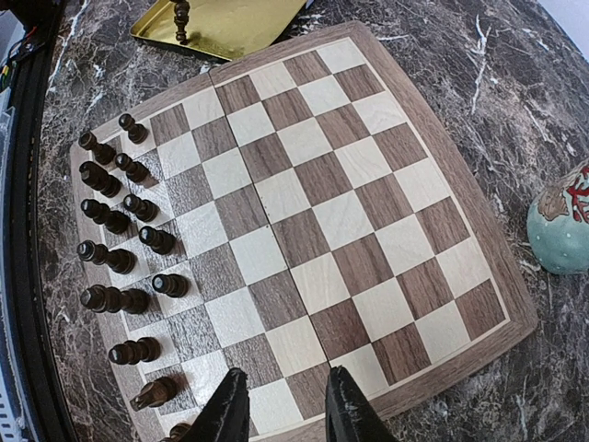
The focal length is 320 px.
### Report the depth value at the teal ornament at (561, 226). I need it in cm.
16.3cm

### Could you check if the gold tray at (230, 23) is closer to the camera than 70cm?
Yes

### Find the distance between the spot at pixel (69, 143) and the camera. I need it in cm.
26.4cm

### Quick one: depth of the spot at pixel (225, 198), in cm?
20.7cm

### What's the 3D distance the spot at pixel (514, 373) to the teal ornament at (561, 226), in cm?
11.8cm

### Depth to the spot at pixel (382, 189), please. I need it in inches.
7.8in

